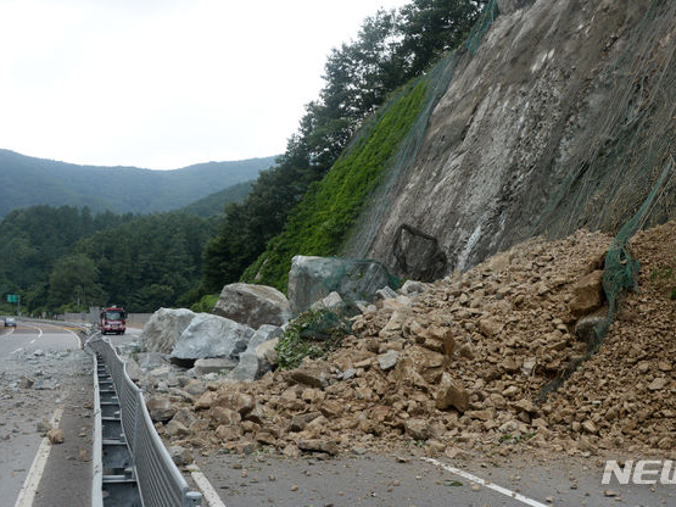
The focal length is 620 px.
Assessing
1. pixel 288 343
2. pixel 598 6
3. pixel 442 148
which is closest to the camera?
pixel 288 343

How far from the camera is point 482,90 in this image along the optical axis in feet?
73.2

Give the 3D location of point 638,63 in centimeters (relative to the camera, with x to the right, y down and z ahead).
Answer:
(739, -465, 1512)

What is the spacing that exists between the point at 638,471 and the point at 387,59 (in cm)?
3921

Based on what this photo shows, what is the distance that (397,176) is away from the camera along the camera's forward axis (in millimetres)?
25533

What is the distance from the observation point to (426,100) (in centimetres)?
2787

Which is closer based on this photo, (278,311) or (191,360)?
(191,360)

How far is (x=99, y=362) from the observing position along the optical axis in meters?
16.4

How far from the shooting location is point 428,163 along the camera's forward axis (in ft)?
76.2

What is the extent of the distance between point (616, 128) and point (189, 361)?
12193 mm

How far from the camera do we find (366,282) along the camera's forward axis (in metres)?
16.3

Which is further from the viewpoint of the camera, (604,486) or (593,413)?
(593,413)

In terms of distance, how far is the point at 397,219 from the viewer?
2250 cm

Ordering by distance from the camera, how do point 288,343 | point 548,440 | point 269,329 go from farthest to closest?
point 269,329 → point 288,343 → point 548,440

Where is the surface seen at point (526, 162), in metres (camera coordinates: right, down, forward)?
(5.26, -2.53, 17.18)

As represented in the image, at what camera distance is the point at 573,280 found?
407 inches

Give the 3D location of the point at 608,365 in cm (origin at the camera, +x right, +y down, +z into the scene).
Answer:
(373, 154, 851)

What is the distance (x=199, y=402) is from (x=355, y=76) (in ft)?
121

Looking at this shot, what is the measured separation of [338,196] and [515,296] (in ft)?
68.3

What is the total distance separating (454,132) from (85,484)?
19089mm

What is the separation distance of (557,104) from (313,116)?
93.2 ft

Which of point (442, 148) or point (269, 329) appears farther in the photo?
point (442, 148)

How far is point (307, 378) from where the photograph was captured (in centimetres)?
985
